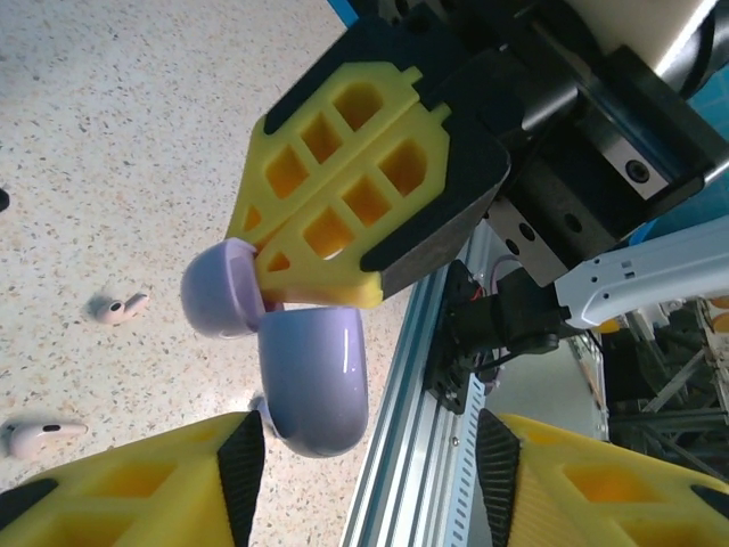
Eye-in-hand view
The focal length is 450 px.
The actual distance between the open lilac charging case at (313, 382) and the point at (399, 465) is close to 14.3 inches.
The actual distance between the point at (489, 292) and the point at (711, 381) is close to 126.8 inches.
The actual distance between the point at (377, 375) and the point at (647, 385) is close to 129.4 inches.
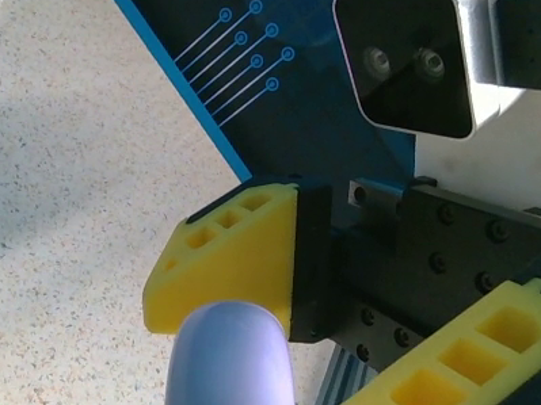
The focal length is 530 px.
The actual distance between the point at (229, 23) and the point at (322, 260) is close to 23.4 inches.
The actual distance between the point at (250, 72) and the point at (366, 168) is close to 8.0 inches.
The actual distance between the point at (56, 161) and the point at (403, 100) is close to 13.4 inches.
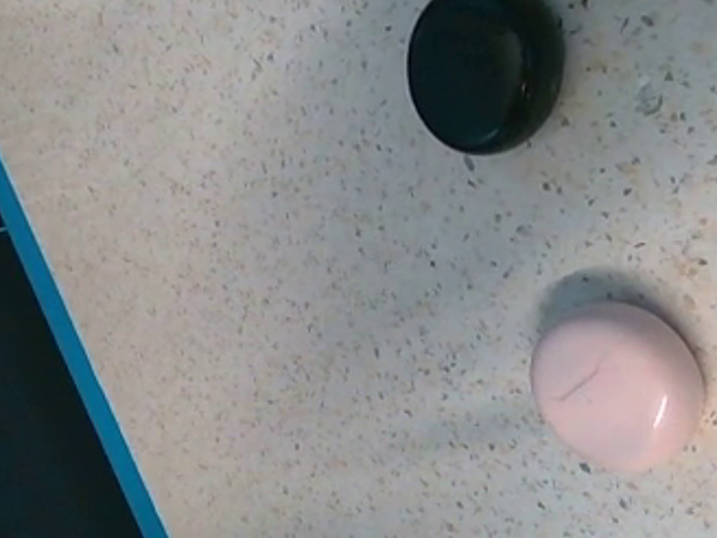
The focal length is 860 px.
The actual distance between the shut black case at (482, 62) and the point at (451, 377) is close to 4.7 inches.
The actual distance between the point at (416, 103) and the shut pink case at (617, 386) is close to 4.0 inches.
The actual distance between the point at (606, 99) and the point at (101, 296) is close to 15.1 inches.
